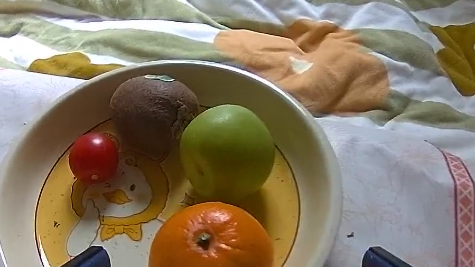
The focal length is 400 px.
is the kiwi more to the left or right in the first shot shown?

Left.

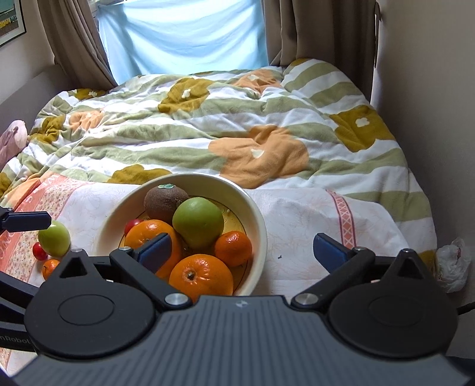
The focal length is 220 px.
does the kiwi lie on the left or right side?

Left.

